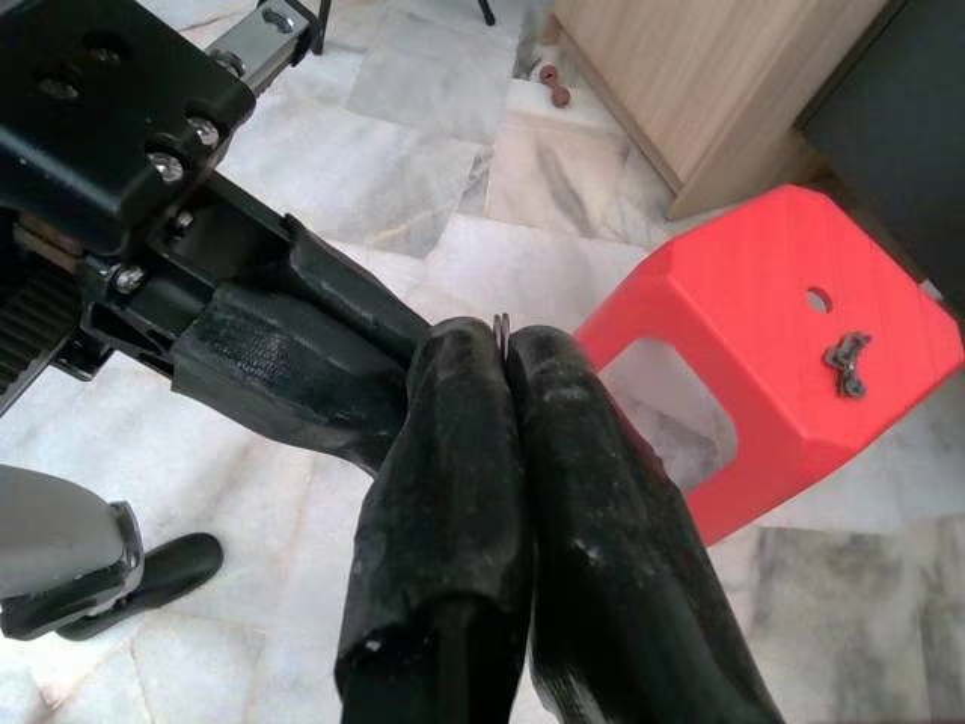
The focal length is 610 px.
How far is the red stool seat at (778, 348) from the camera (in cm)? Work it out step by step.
Physical size ≈ 26.7 cm
Endpoints: (702, 227), (847, 459)
Size in pixels = √((847 − 702)² + (459 − 227)²) = 274 px
Depth = focal length × physical size ÷ size in pixels = 610 × 26.7 ÷ 274 = 59.4 cm
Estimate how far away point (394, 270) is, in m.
1.072
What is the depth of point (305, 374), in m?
0.105
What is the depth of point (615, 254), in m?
1.178
